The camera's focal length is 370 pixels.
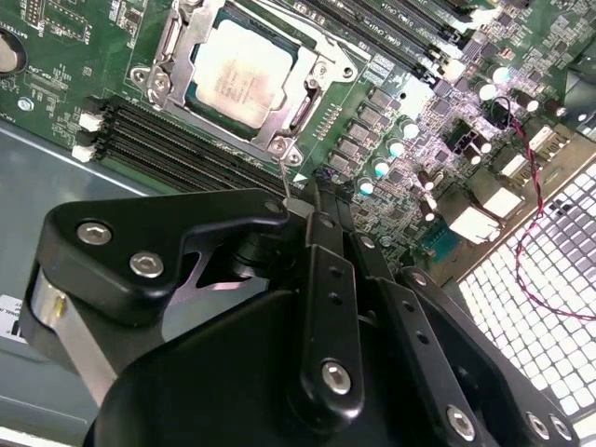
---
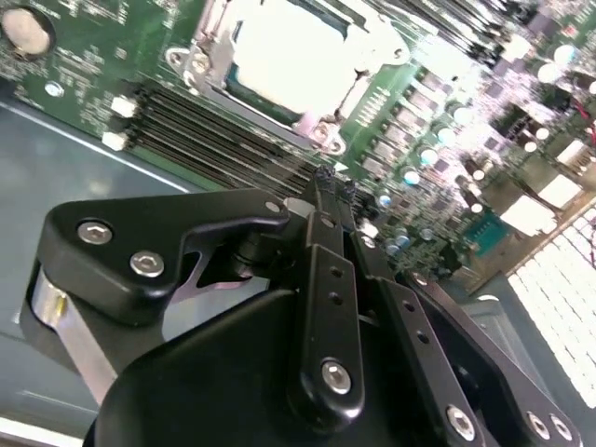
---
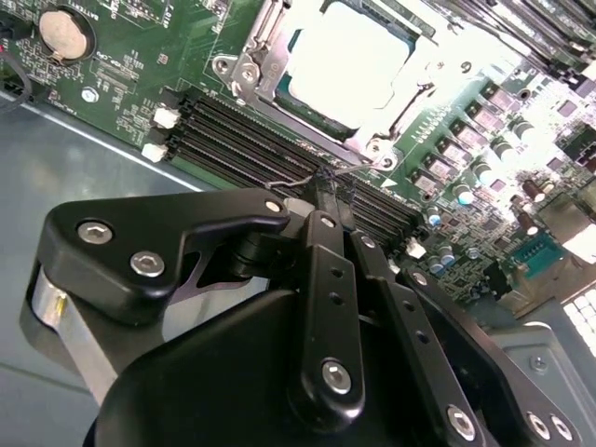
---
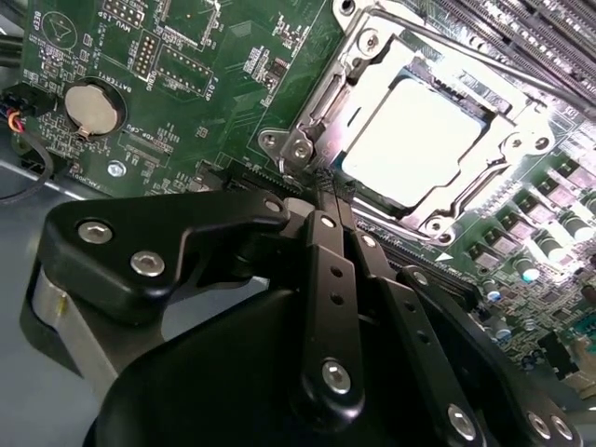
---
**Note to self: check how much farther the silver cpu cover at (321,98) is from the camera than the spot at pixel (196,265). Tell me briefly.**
The silver cpu cover at (321,98) is farther by 40 mm.

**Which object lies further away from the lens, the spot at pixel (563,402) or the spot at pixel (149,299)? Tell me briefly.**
The spot at pixel (563,402).

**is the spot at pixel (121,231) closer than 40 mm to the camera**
no

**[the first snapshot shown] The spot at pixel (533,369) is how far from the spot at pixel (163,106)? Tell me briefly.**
Looks like 218 mm.

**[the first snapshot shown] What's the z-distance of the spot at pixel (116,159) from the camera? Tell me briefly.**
Maybe 218 mm.

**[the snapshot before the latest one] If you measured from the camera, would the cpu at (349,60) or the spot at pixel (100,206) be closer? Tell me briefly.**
The spot at pixel (100,206) is nearer the lens.

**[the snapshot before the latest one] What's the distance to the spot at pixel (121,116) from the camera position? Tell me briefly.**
187 mm.

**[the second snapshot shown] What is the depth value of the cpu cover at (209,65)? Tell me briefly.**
Looks like 178 mm.

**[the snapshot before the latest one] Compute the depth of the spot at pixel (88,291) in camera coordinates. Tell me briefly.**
About 69 mm from the camera.

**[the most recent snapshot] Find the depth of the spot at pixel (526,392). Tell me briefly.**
About 85 mm from the camera.

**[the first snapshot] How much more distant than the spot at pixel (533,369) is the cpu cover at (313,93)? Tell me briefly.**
by 38 mm

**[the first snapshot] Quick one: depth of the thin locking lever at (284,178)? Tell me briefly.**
It's 220 mm away.

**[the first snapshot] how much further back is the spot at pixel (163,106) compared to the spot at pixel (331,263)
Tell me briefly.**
104 mm, approximately.

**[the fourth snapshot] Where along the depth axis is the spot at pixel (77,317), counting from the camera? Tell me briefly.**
68 mm, roughly.

